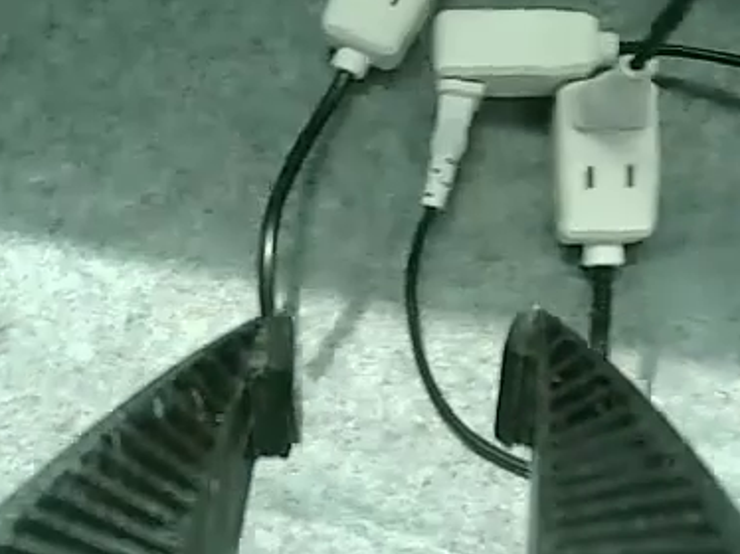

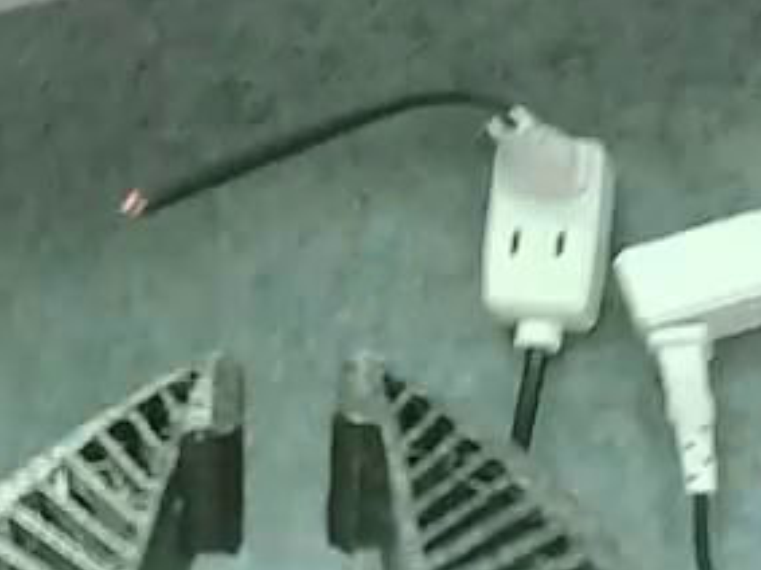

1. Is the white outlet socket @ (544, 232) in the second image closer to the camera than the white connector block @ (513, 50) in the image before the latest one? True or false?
false
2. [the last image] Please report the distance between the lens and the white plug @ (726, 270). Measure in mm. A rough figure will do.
285 mm
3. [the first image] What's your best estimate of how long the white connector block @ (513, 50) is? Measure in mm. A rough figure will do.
57 mm
